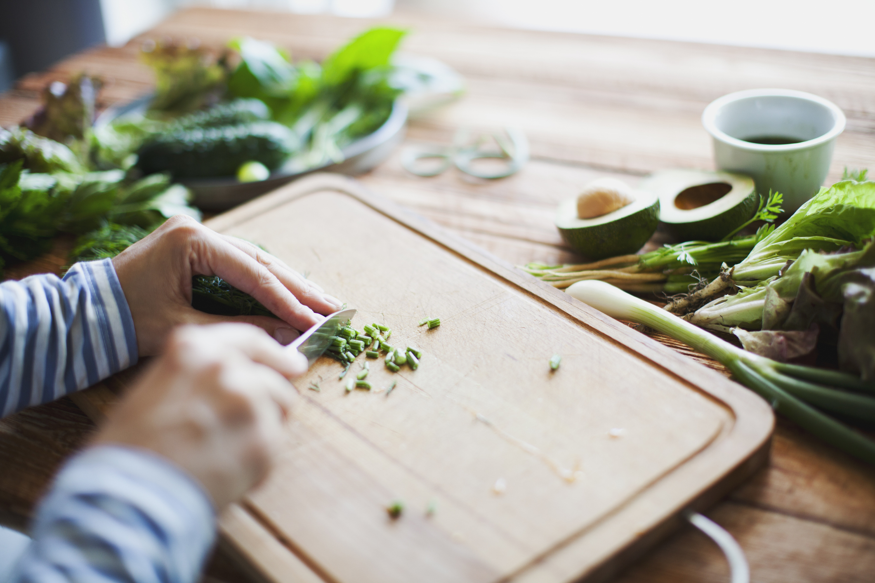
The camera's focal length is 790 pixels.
open gripper how much for the cucumber at pixel (218,149)? No need to be exact.

4 centimeters.

I'm curious how wide the white ceramic bowl is. No need to be exact.

9 centimeters.

How far is the pile of chopped chives at pixel (371,350) from me, looking through this camera? No need to be exact.

47 centimeters.

Measure longest side of the cucumber at pixel (218,149). No need to be exact.

13 centimeters.

